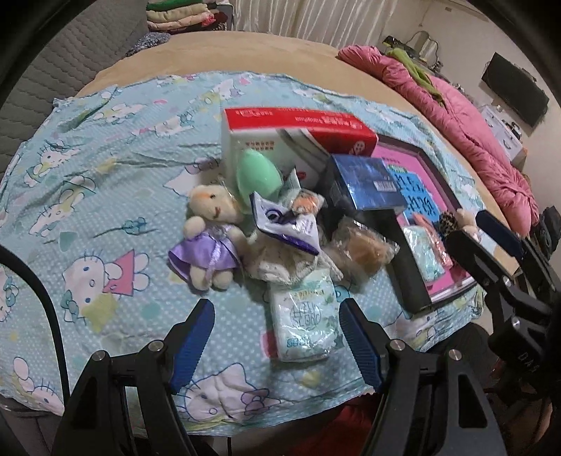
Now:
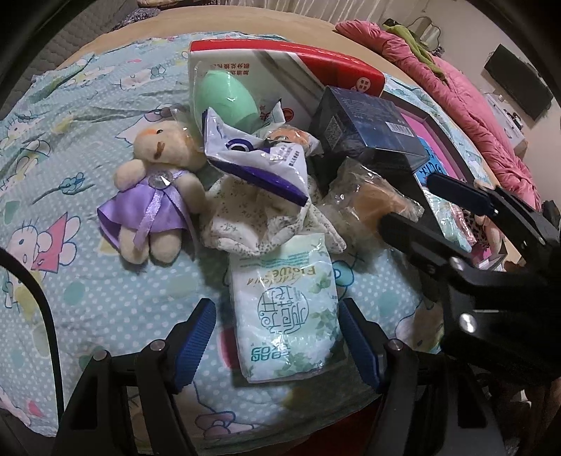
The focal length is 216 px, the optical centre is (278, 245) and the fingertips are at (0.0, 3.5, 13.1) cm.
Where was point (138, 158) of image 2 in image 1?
[198, 215]
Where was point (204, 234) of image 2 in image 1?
[251, 270]
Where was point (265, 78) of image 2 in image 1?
[285, 151]
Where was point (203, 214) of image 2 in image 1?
[246, 255]
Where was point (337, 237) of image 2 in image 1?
[337, 270]
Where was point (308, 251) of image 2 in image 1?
[319, 280]
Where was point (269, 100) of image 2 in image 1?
[287, 166]
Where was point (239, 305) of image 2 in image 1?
[279, 313]
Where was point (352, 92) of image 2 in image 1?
[350, 156]
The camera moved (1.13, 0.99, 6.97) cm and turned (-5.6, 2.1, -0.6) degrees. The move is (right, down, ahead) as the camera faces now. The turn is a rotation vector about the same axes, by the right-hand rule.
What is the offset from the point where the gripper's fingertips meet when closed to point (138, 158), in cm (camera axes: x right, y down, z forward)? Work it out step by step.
Match in image 1: (198, 215)
Lens distortion: too large to triangulate
Depth ≈ 11.1 cm
Right of the camera ≈ -9.2 cm
Down from the camera ≈ -5.7 cm
Offset = (right, down, depth) - fingertips = (-9.2, -5.7, 11.1) - (0.0, 3.5, 13.1) = (-9.2, -9.2, -2.0) cm
Between the fingers? no
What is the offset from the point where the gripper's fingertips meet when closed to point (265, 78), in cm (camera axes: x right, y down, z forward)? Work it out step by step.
Match in image 1: (285, 151)
Lens distortion: too large to triangulate
Depth ≈ 12.6 cm
Right of the camera ≈ -0.9 cm
Down from the camera ≈ -12.5 cm
Offset = (right, down, depth) - fingertips = (-0.9, -12.5, 12.6) - (0.0, 3.5, 13.1) = (-0.9, -16.0, -0.5) cm
Between the fingers? no
